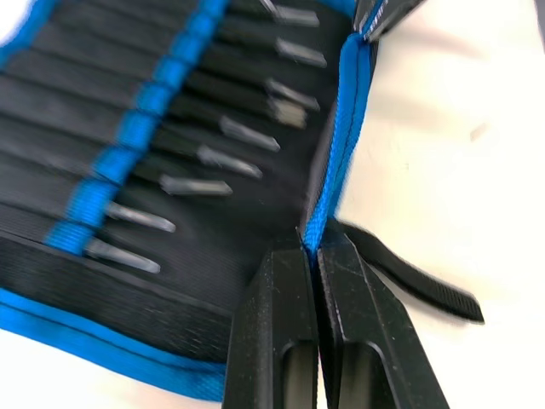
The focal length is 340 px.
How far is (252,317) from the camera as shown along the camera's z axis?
6.1 centimetres

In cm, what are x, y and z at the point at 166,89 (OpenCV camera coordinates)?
(-4.8, -5.1, 15.0)

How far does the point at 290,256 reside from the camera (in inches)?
2.79

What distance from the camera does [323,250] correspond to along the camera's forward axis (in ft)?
0.239

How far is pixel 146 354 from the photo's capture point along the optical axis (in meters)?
0.101

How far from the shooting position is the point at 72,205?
0.119 m

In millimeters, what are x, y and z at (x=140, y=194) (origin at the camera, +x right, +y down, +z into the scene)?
(-49, -3, 125)

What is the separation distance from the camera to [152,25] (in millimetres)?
168

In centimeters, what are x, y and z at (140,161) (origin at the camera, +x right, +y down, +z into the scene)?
(-5.2, -1.7, 13.1)

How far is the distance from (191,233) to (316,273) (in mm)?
60

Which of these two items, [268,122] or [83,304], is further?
[268,122]

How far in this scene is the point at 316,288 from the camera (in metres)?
0.069

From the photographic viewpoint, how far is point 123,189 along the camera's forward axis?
124 mm

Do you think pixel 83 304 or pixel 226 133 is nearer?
pixel 83 304

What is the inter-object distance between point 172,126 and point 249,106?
0.035m

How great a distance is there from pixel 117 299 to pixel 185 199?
0.134ft

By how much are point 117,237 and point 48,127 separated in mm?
62

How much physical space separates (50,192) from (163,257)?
0.167 feet

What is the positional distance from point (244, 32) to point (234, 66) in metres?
0.025

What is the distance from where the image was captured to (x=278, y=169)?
136 millimetres

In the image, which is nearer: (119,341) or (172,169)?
(119,341)
